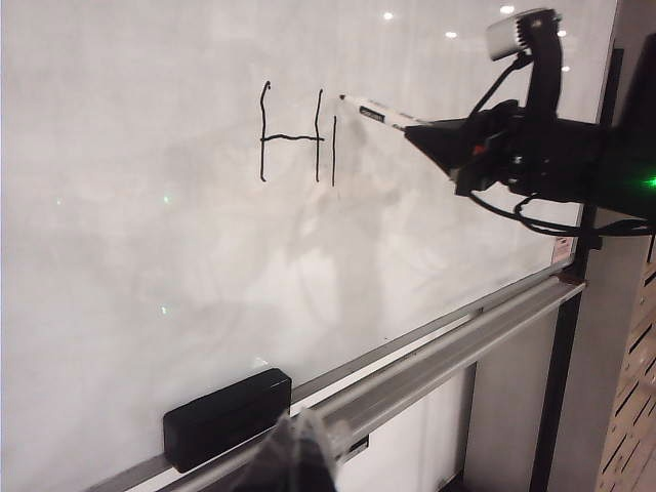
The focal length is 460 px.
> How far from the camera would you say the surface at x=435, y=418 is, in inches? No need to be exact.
56 in
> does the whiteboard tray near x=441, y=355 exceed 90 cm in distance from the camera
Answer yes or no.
no
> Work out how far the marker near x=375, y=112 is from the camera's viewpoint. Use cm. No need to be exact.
43 cm
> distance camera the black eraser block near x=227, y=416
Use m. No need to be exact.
0.43 m
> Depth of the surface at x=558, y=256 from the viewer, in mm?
1036 mm
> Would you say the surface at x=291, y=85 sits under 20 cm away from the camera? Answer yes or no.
no
